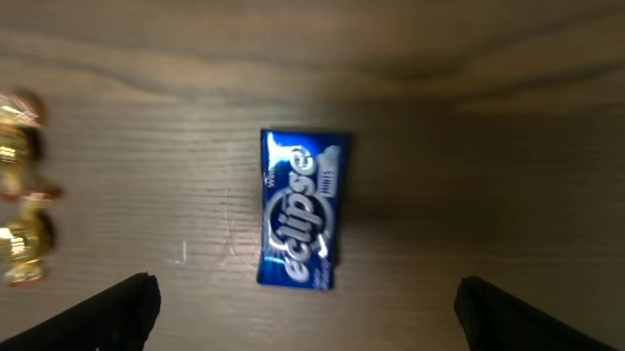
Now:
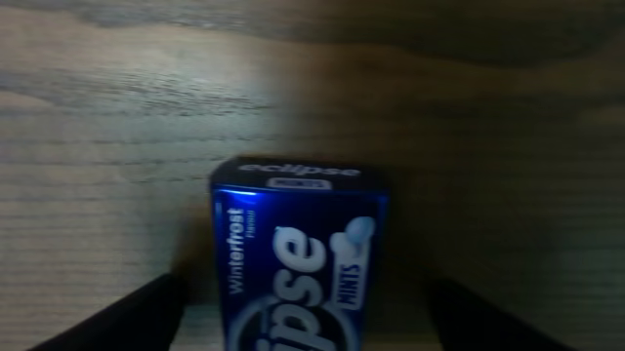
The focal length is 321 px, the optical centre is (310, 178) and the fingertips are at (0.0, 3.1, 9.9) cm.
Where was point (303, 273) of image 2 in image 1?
[303, 175]
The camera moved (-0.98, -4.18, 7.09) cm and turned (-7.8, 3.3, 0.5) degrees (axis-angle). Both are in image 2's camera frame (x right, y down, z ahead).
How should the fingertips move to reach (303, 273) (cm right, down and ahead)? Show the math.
In image 1: (303, 175)
Lens distortion: small
Corrected for the turn = (303, 175) rotated by (7.8, -3.3, -0.5) degrees = (284, 131)
Parallax in y = 131 - 273 = -142 px
Pixels from centre = 131 - 178 = -47 px
Depth = (focal length * move down - pixels from centre * move ahead) / parallax = (321 * (-4.18) - (-47) * 7.09) / (-142) = (-1341.78 - (-333.23)) / (-142) = -1008.55 / (-142) = 7.1 cm
Right of the camera = (x - centre x) * depth / focal length = (303 - 310) * 7.1 / 321 = -0.2 cm
Down from the camera = (y - centre y) * depth / focal length = (273 - 178) * 7.1 / 321 = 2.1 cm
Offset = (right, down, depth) - fingertips = (-0.2, 2.1, 7.1) - (0.0, 3.1, 9.9) = (-0.2, -1.0, -2.8) cm
If I closed now, would that point be between the fingertips? no
